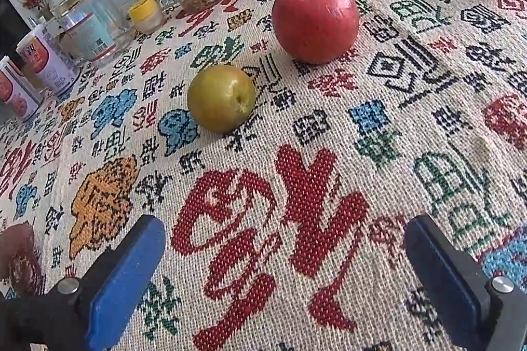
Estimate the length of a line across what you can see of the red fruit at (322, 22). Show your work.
Actual size ≈ 6.6 cm
Endpoints: (272, 22), (359, 22)
Size in the image = 359 - 272 = 87 px
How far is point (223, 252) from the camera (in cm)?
17.5
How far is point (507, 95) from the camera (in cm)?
16.9
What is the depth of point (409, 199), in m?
0.16
